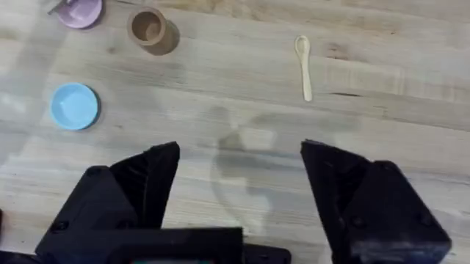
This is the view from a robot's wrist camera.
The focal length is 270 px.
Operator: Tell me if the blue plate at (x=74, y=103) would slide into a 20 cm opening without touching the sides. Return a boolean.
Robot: True
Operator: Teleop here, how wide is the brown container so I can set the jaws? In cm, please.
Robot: 5.5 cm.
